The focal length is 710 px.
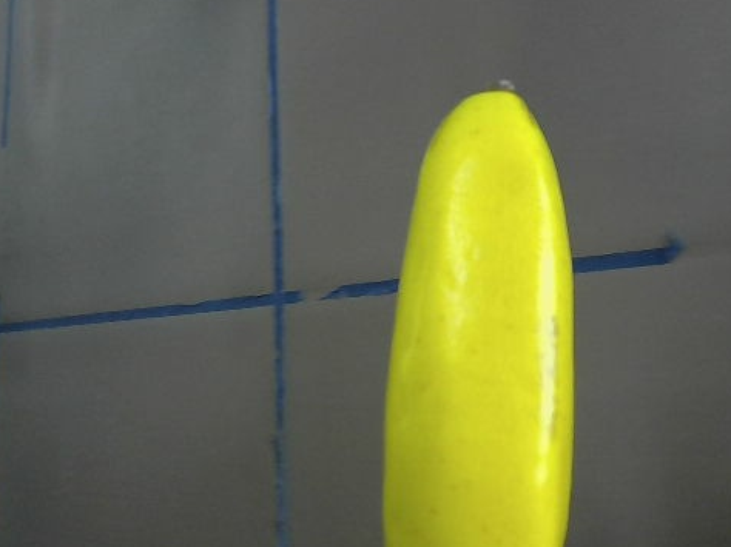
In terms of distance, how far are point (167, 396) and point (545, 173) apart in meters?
0.563

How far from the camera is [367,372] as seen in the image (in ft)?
1.734

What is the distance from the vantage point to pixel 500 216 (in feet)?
0.421

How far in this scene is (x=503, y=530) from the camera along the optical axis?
11.6cm

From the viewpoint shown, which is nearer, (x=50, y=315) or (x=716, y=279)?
(x=716, y=279)

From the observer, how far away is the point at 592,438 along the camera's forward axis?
433 millimetres

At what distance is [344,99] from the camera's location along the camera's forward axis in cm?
57.0

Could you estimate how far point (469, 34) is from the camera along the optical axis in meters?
0.513

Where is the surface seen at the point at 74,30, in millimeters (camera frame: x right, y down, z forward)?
(-313, -264, 784)

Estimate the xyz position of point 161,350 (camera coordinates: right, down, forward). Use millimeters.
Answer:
(-182, 69, 652)

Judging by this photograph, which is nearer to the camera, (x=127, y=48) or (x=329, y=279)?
(x=329, y=279)

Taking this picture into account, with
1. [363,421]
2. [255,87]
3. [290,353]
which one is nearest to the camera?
[363,421]

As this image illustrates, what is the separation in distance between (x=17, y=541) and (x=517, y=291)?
76.1 cm

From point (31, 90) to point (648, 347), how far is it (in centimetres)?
71.8

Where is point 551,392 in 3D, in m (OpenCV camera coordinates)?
(0.032, 0.020, 0.120)

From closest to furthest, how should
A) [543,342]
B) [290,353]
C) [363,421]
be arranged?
[543,342] → [363,421] → [290,353]

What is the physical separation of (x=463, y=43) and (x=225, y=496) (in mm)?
402

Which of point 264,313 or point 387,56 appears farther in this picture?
point 264,313

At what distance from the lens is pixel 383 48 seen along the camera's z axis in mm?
554

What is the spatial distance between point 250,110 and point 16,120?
0.358m

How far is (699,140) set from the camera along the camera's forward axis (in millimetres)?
417

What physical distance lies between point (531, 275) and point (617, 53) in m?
0.380

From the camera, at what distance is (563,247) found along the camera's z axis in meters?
0.131
